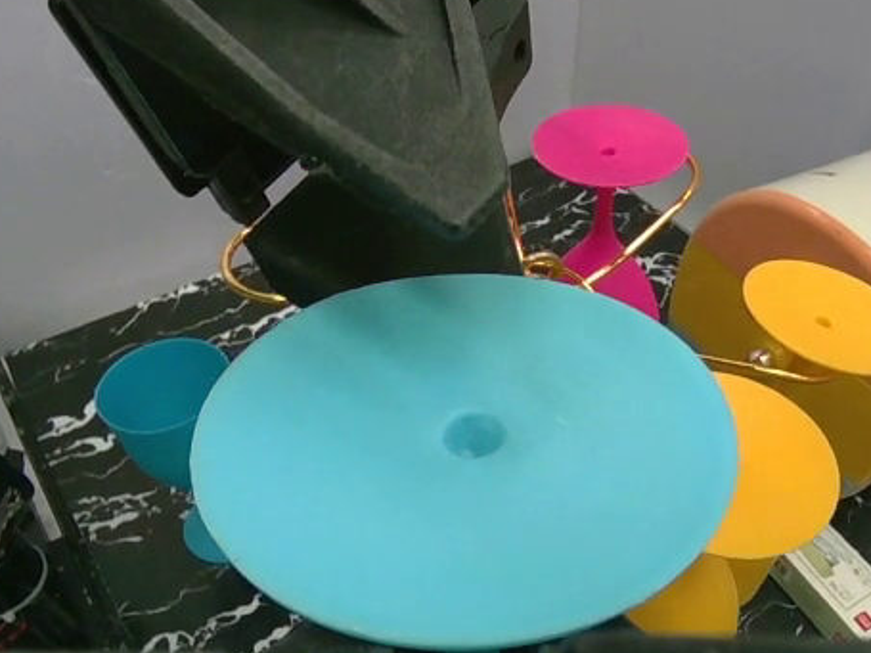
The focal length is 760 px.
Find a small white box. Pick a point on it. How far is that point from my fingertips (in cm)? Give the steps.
Where the fingertips would meet: pixel (482, 523), depth ≈ 14.9 cm
Small white box: pixel (852, 604), depth ≈ 55.2 cm
Ahead = object depth - fingertip depth = 55.2 - 14.9 = 40.3 cm
Right of the fingertips ≈ 25.1 cm
Down from the fingertips ≈ 10.6 cm
Total distance = sqrt(ahead^2 + right^2 + down^2) = sqrt(40.3^2 + 25.1^2 + 10.6^2) = 48.6 cm
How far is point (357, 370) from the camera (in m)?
0.112
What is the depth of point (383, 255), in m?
0.157
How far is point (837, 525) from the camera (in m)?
0.640
